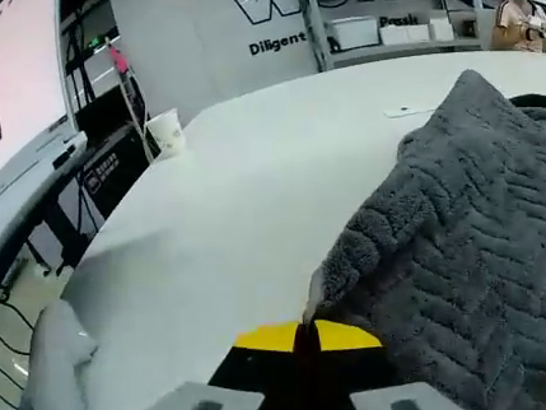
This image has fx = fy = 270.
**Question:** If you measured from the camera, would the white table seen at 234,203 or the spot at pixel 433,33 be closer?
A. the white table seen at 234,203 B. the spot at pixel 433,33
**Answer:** A

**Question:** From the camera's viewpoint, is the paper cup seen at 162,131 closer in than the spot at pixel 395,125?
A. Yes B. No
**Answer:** B

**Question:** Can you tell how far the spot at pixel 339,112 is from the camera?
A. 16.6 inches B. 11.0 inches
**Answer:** A

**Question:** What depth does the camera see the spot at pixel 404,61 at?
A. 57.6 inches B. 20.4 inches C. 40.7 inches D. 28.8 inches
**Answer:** D

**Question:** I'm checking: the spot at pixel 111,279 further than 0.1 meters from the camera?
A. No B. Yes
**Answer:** B

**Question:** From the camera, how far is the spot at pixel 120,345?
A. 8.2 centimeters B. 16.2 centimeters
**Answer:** B

